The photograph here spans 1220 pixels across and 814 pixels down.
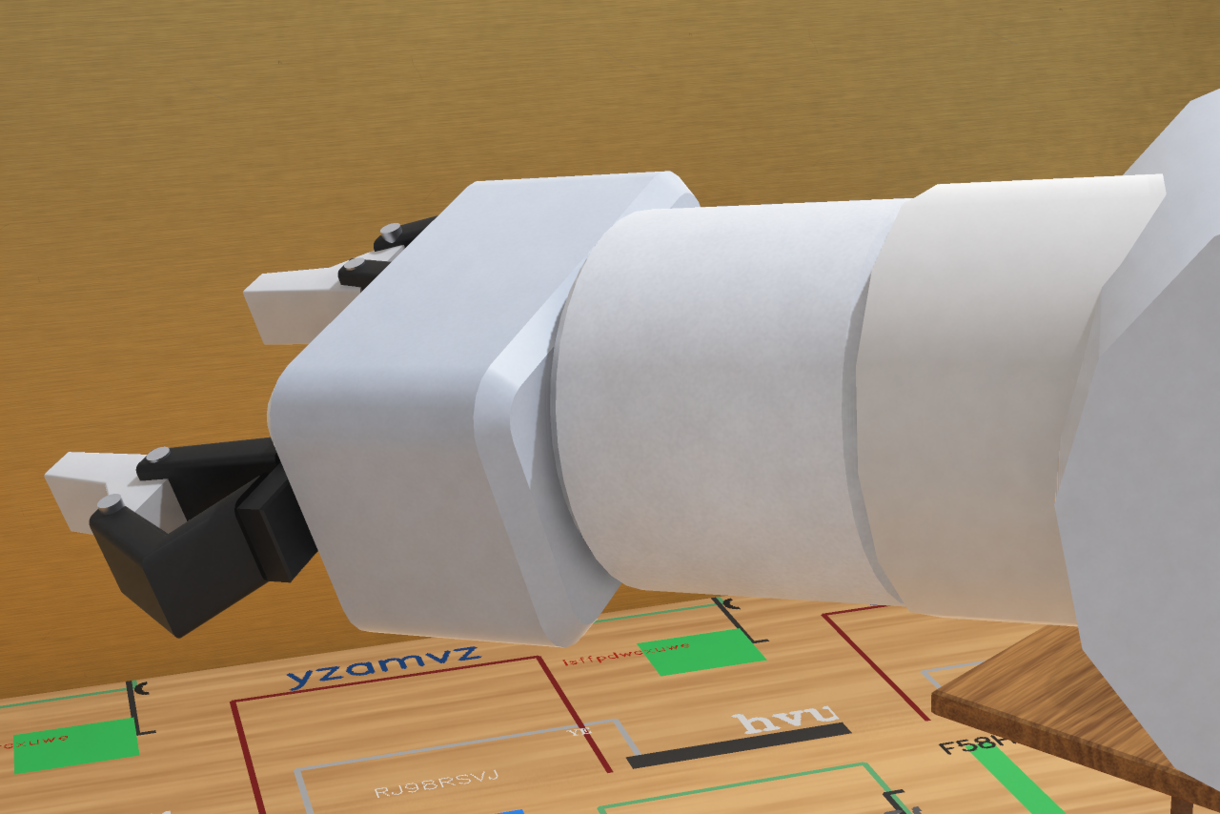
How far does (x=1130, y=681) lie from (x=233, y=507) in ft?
0.53

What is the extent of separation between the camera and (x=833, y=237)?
1.074ft

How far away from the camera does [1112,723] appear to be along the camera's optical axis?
568 millimetres

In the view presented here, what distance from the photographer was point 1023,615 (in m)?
0.32

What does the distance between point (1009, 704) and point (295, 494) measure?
287mm

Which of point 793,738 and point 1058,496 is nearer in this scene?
point 1058,496

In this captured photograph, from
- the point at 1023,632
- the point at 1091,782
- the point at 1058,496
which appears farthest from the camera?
the point at 1023,632

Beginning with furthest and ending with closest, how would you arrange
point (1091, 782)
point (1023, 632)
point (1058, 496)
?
point (1023, 632)
point (1091, 782)
point (1058, 496)

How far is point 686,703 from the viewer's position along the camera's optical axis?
32.01 inches

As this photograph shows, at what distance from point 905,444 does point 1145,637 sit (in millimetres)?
50

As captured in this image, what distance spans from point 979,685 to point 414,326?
29.1 centimetres

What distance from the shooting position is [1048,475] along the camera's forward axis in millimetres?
296

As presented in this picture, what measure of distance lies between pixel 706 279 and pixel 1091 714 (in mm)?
290

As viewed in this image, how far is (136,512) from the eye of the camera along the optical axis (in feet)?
1.22

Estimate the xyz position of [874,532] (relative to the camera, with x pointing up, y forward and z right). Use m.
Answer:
(-0.019, 0.316, 0.041)

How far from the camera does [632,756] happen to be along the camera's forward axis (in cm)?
77.2

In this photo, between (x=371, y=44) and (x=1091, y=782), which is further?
(x=371, y=44)

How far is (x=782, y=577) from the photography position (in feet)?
1.10

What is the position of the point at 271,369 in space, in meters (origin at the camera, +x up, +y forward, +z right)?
(0.015, 0.827, -0.136)

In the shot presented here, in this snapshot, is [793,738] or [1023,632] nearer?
[793,738]

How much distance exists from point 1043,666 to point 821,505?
1.003 feet

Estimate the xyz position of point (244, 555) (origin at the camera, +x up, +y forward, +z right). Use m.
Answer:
(-0.026, 0.363, -0.064)

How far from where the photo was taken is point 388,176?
32.19 inches
